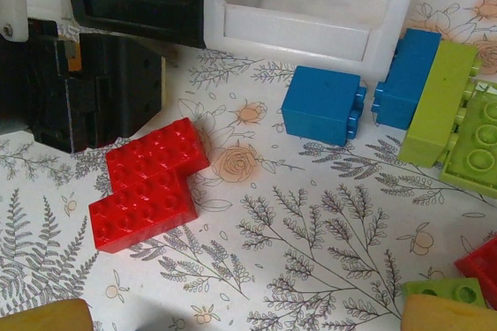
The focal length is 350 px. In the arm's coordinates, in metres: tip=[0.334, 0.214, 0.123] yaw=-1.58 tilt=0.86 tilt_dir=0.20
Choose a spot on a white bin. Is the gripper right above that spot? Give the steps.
White bin: pixel (311, 38)
Where the gripper would land: (291, 321)
Error right in the image ≈ 0.028 m
Error up in the image ≈ 0.157 m
Image right, in the arm's axes = (cos(yaw), sin(yaw)) = (cos(-1.58), sin(-1.58)) = (-0.009, -1.000)
Image up, in the arm's axes = (-sin(yaw), cos(yaw)) = (1.000, -0.009)
Move = error right × image right + error up × image up = 0.028 × (-0.009, -1.000) + 0.157 × (1.000, -0.009) = (0.157, -0.029) m
Target = tip + move = (0.334, 0.214) + (0.157, -0.029) = (0.491, 0.185) m
Distance to move = √(0.157² + (-0.029)²) = 0.160 m
Lined up (within 0.02 m)? 0.160 ≥ 0.02, so no
